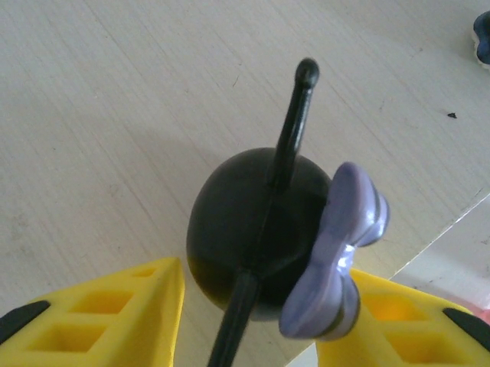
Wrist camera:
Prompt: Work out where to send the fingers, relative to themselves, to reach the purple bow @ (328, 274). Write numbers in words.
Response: Right: two centimetres / up: three centimetres / back: three centimetres

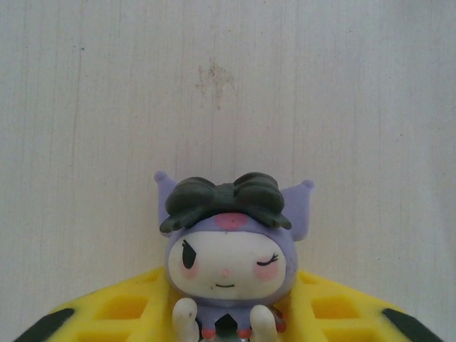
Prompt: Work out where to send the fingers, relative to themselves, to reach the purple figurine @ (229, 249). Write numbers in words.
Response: Right: zero centimetres / up: three centimetres / back: two centimetres

